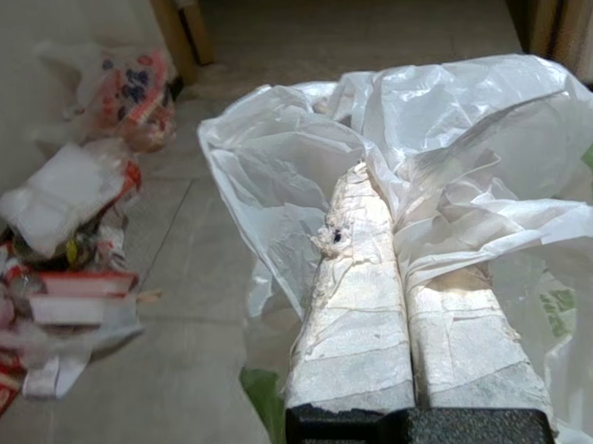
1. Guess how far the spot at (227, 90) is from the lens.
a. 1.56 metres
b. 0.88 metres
a
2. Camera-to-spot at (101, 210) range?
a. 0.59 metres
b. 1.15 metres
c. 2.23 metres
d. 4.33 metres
b
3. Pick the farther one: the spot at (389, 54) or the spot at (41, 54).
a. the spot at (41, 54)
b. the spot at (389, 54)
b
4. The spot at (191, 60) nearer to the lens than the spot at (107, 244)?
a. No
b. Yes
a
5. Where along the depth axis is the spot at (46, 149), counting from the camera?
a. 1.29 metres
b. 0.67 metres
a
